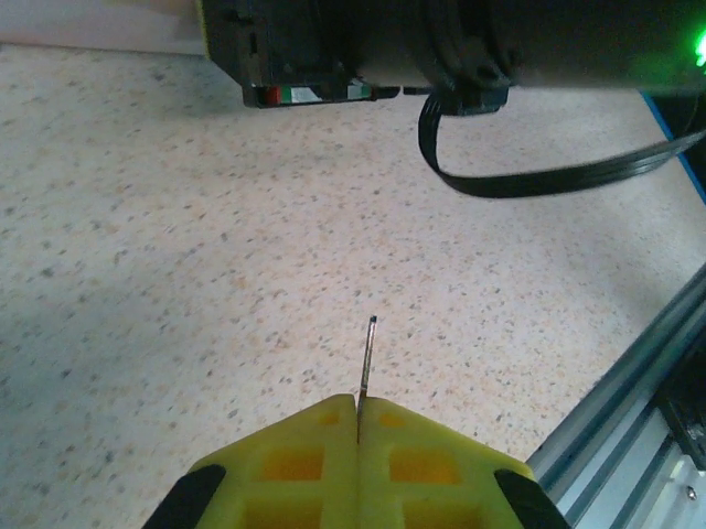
<question>Estimate the depth separation of the spot at x=215, y=149 relative to the spot at x=585, y=24.</question>
<answer>14.3 cm.</answer>
<question>What depth does the camera see the spot at x=618, y=334 at?</question>
<answer>36.0 cm.</answer>
<question>Checking: how far is the spot at x=96, y=87 from my camera right now?</question>
<answer>20.1 cm.</answer>
<question>Where along the depth axis is the spot at x=178, y=62, counting from the camera?</question>
<answer>22.9 cm.</answer>
<question>What's the depth of the spot at x=73, y=374 in this frame?</question>
<answer>16.0 cm.</answer>
<question>What is the depth value of the spot at x=553, y=474?</question>
<answer>27.1 cm.</answer>
<question>In the actual world, the spot at x=553, y=474 is how far from the spot at x=178, y=62?</question>
<answer>33.1 cm.</answer>
